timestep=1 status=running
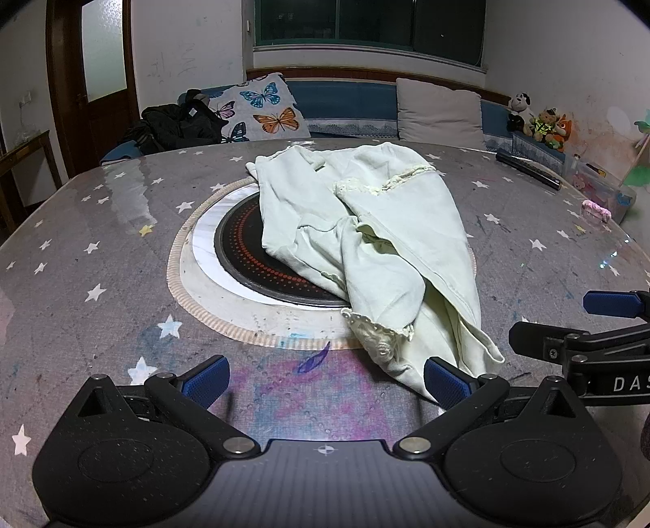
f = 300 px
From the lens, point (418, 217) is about 29 cm away.
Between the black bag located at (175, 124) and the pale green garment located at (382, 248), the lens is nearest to the pale green garment.
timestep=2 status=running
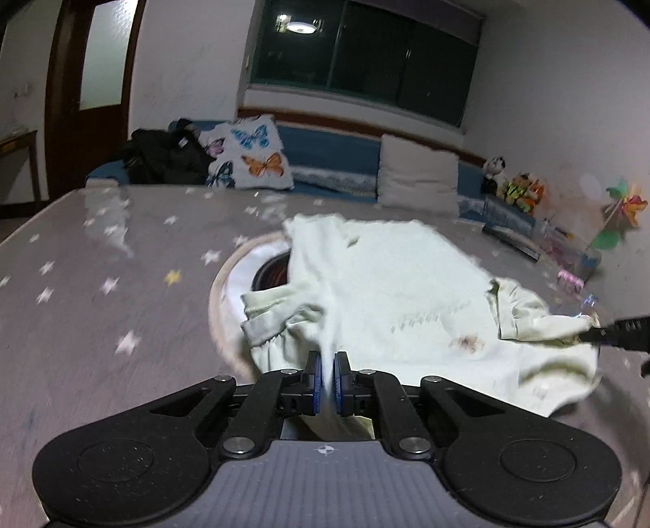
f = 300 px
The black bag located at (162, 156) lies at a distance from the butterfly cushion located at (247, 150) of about 47 cm.
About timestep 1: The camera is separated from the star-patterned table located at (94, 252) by 27 cm.
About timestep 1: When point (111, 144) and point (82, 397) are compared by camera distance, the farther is point (111, 144).
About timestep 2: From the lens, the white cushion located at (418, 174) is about 182 cm away.
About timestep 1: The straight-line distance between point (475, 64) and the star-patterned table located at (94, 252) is 320 cm.
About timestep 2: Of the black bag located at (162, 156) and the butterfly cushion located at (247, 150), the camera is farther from the butterfly cushion.
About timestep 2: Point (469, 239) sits 61 cm from the camera.
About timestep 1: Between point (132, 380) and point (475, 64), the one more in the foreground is point (132, 380).
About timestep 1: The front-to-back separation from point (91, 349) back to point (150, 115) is 107 cm.
